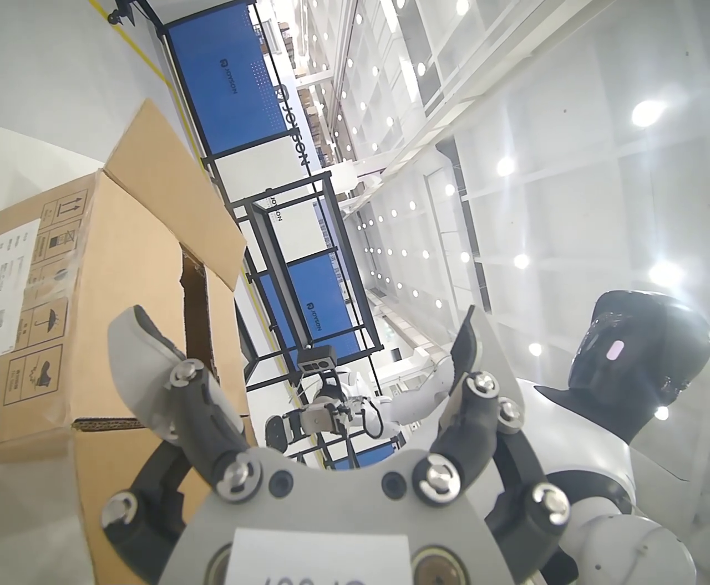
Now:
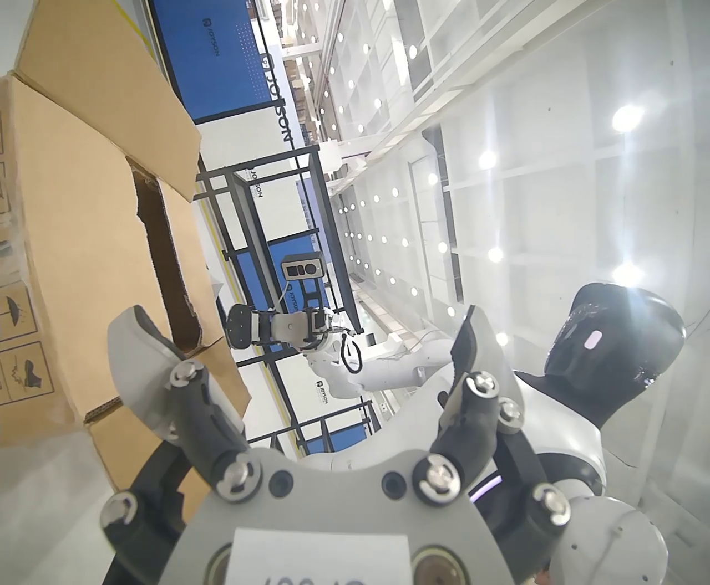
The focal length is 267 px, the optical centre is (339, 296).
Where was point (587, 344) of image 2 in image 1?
[609, 355]
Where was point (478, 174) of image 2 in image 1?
[497, 181]
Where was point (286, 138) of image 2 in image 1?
[303, 163]
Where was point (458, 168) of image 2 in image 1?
[475, 176]
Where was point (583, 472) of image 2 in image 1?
[610, 490]
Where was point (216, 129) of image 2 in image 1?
[237, 161]
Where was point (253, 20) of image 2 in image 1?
[265, 55]
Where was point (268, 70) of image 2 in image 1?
[282, 100]
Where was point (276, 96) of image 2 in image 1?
[291, 125]
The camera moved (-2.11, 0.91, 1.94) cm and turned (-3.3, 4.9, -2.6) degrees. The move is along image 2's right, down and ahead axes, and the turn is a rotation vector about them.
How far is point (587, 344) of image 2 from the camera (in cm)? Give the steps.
In image 1: (609, 355)
Lens distortion: too large to triangulate
Estimated depth: about 46.3 cm
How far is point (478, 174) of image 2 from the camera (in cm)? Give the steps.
In image 1: (497, 181)
Lens distortion: small
Corrected for the turn = (497, 181) rotated by (3.3, -4.9, 2.6) degrees = (476, 175)
Parallax in x = 476 - 478 = -2 px, too small to triangulate
Estimated depth: about 455.7 cm
